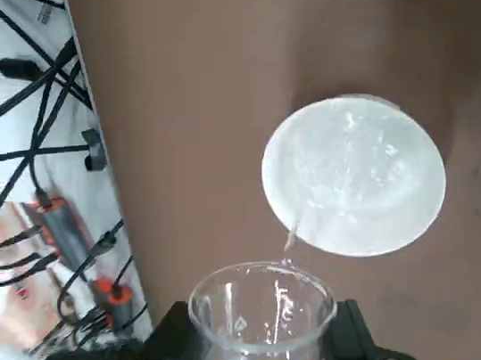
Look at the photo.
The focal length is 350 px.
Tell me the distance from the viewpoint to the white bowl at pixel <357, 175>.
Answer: approximately 9.3 inches
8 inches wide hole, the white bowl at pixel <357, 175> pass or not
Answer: yes
